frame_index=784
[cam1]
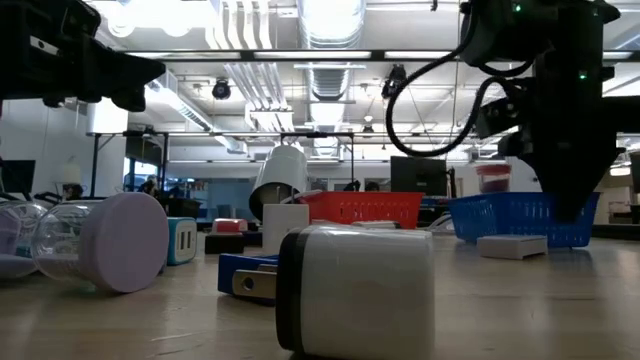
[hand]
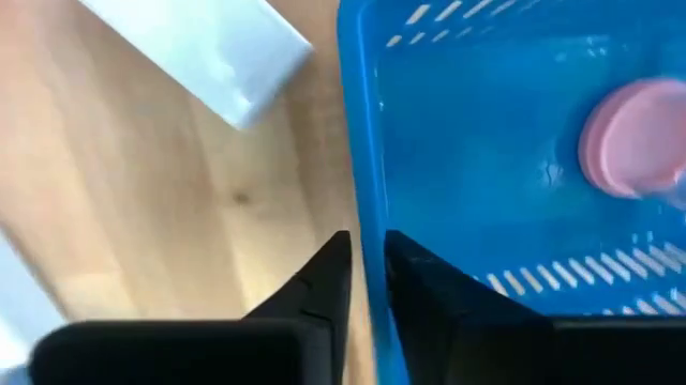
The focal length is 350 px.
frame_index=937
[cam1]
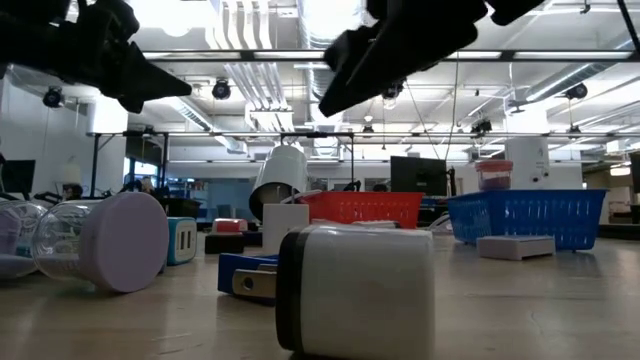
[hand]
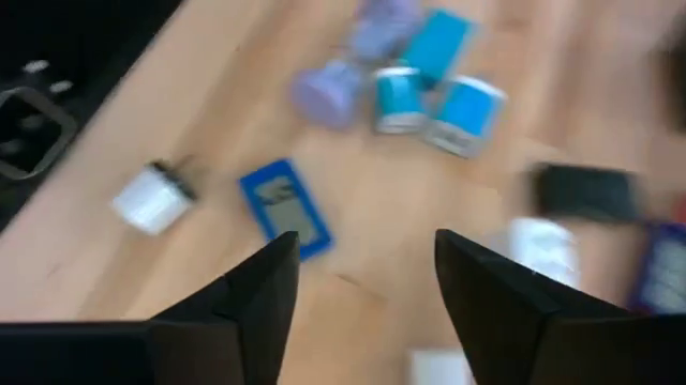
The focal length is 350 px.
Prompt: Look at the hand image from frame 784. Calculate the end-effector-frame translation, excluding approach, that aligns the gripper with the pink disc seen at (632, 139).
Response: Right: 9.4 centimeters / up: 2.9 centimeters

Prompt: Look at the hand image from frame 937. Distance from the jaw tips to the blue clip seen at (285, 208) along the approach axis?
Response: Around 9.8 centimeters

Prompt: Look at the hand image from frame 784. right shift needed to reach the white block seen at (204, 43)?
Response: No

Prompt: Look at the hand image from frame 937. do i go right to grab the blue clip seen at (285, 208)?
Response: No

